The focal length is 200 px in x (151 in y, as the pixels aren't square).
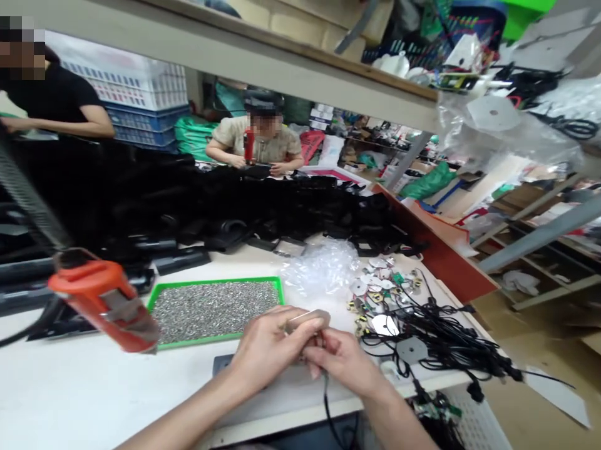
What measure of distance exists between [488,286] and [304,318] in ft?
1.979

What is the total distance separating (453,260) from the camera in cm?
62.4

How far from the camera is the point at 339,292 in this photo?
494 millimetres

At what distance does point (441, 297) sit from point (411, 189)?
3.293 metres

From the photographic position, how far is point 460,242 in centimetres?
81.3

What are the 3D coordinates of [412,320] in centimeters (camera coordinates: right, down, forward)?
(27.6, 31.2, 46.1)

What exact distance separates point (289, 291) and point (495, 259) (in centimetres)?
58.8

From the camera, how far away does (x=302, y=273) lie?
0.512m

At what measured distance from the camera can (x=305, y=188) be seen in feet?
2.748

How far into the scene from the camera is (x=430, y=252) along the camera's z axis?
0.701m

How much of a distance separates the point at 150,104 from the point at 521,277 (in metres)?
3.564

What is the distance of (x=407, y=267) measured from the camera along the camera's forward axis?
656 mm

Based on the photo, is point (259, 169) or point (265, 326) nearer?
point (265, 326)

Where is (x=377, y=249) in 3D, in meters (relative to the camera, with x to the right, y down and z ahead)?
(0.277, 0.116, 0.691)

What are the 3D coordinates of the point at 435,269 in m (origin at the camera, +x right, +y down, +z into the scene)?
(0.488, 0.214, 0.674)

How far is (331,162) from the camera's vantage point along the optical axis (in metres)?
3.634

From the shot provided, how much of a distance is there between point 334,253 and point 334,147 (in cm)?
376.7

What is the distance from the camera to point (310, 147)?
138.57 inches

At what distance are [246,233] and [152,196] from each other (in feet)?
0.883
